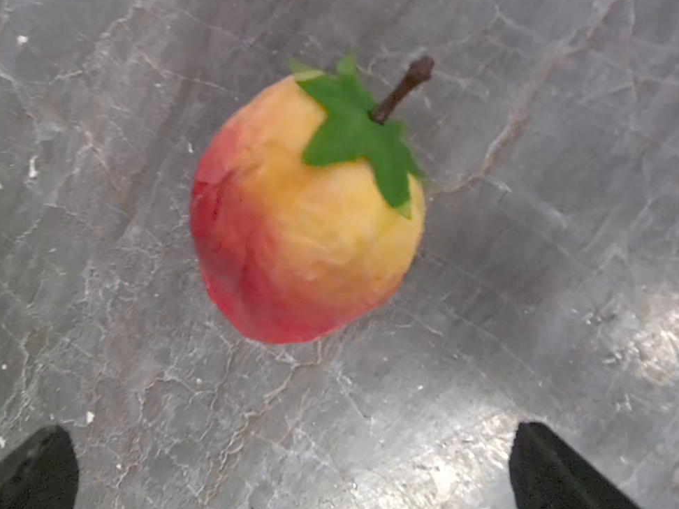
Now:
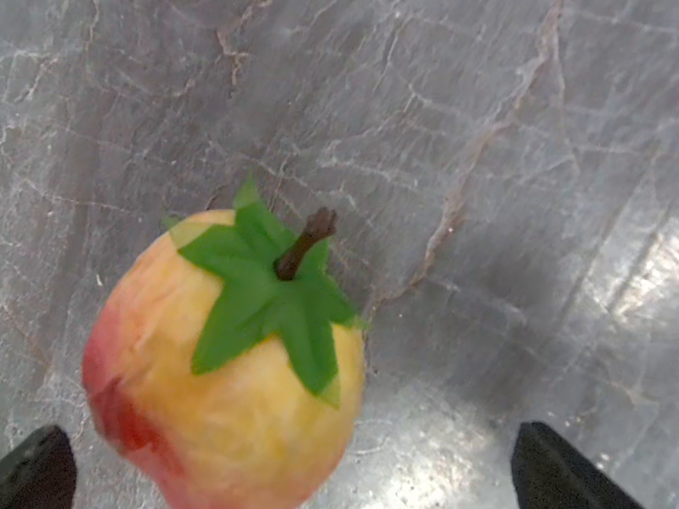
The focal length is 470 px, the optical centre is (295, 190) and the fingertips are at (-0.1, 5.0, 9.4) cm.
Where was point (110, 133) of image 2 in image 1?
[224, 20]
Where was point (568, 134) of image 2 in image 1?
[632, 64]
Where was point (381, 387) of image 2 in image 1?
[425, 270]
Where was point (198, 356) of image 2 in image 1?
[303, 159]
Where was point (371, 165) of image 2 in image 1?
[450, 72]
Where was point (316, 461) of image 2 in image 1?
[381, 267]
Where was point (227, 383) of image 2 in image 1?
[323, 182]
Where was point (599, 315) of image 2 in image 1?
[633, 228]
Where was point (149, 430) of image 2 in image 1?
[251, 214]
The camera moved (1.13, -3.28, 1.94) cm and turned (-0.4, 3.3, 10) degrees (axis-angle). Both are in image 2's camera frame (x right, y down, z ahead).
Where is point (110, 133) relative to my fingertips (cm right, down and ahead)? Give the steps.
Match in image 1: (224, 20)
Lens distortion: small, but non-square pixels can throw off triangulation
Estimated depth ≈ 13.3 cm
Right of the camera = (x − centre x) × depth ÷ focal length = (110 − 295) × 13.3 ÷ 470 = -5.2 cm
Down from the camera = (y − centre y) × depth ÷ focal length = (133 − 190) × 13.3 ÷ 470 = -1.6 cm
Offset = (right, down, depth) − fingertips = (-5.2, -1.6, 13.3) − (-0.1, 5.0, 9.4) = (-5.1, -6.6, 3.9) cm
Between the fingers? no
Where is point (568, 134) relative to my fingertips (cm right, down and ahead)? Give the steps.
Match in image 1: (632, 64)
Lens distortion: small
Corrected for the turn = (632, 64) rotated by (0.4, -3.3, -10) degrees = (568, 13)
Parallax in y = 13 − 134 = -121 px
Pixels from centre = 13 − 190 = -177 px
Depth = (focal length × move down − pixels from centre × move ahead) ÷ parallax = (470 × (-3.28) − (-177) × 1.94) ÷ (-121) = (-1541.6 − (-343.38)) ÷ (-121) = -1198.22 ÷ (-121) = 9.9 cm
Right of the camera = (x − centre x) × depth ÷ focal length = (568 − 295) × 9.9 ÷ 470 = 5.8 cm
Down from the camera = (y − centre y) × depth ÷ focal length = (134 − 190) × 9.9 ÷ 470 = -1.2 cm
Offset = (right, down, depth) − fingertips = (5.8, -1.2, 9.9) − (-0.1, 5.0, 9.4) = (5.9, -6.2, 0.5) cm
Between the fingers? no
